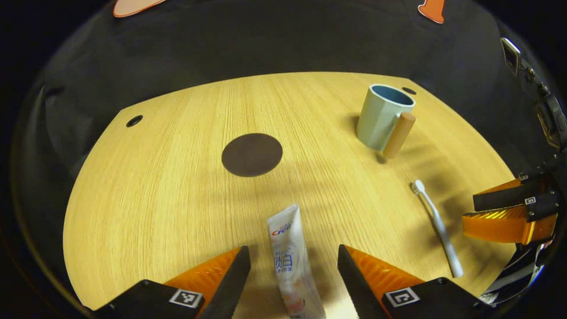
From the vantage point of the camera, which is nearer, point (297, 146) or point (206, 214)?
point (206, 214)

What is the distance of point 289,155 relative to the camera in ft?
0.84

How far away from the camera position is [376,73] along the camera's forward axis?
1.760ft

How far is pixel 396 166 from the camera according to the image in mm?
241

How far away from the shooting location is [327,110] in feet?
1.13

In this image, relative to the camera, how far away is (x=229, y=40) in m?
0.38

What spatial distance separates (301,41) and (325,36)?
72 mm

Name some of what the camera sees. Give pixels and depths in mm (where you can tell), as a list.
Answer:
- flat white toothpaste tube [293,267]
- pale wooden desktop [153,191]: 216 mm

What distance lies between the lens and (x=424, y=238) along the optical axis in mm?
158

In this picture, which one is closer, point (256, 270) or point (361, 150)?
point (256, 270)

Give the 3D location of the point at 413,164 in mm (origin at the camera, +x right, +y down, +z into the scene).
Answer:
(203, 5, 243)

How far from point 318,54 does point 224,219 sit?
0.53 meters

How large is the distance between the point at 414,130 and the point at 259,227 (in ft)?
1.14

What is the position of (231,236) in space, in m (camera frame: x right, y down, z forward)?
(-0.056, 0.091, 0.175)

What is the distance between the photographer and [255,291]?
0.13 meters

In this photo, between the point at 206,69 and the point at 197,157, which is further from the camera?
the point at 206,69

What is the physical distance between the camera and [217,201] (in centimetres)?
20.6

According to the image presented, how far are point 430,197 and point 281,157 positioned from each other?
0.740ft
